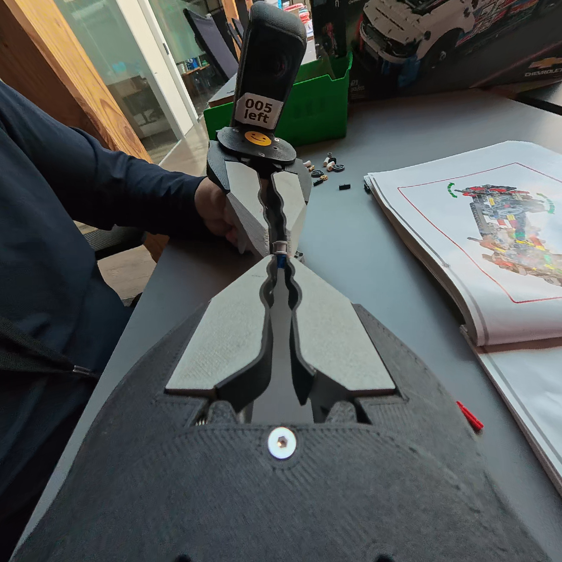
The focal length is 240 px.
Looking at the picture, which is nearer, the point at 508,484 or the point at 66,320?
the point at 508,484

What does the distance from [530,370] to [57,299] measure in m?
0.404

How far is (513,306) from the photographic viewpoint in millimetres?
151

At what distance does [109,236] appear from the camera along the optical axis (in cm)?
44.3

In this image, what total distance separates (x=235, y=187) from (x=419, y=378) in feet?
0.533

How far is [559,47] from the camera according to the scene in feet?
1.246

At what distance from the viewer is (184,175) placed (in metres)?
0.330

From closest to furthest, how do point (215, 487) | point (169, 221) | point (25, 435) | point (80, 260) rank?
point (215, 487) → point (25, 435) → point (80, 260) → point (169, 221)

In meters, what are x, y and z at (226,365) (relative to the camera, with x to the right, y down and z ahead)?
(-0.016, 0.025, 0.071)

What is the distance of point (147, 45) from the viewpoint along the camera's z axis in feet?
11.637

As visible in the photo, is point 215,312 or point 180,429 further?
point 215,312

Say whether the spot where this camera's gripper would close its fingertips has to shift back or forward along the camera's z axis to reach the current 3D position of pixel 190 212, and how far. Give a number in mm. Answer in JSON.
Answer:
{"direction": "forward", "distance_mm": 160}

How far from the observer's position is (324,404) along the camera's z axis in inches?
2.79

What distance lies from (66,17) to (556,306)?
5.091 metres

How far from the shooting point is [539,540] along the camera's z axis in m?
0.105

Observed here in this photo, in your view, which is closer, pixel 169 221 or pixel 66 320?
pixel 66 320

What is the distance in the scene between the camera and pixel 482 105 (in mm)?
405

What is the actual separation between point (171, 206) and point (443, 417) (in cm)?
35.3

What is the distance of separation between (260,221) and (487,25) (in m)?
0.592

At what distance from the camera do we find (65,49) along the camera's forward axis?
25.83 inches

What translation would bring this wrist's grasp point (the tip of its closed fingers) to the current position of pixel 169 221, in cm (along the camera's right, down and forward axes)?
(-16.0, -7.1, 18.5)

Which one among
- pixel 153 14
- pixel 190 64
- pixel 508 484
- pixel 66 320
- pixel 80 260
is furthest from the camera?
pixel 190 64

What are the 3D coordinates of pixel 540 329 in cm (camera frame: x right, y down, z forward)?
(16.0, 3.0, 14.6)

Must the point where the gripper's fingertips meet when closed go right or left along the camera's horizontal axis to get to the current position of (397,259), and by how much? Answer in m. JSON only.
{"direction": "right", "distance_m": 0.114}

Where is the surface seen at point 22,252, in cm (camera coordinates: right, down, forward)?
(-25.2, -2.8, 23.0)

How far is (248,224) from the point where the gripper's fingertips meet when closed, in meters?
0.034

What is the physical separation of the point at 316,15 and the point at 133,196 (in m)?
0.545
